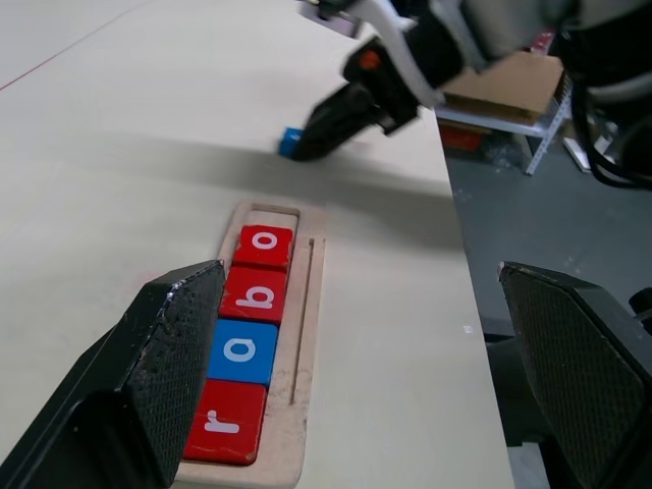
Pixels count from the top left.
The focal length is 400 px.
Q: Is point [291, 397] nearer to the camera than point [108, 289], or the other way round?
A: point [291, 397]
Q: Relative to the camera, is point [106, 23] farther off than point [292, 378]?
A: Yes
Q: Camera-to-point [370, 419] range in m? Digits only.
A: 0.183
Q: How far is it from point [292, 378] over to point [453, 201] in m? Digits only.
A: 0.199
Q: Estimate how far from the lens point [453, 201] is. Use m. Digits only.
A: 0.317
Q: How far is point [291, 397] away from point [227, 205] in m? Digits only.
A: 0.144
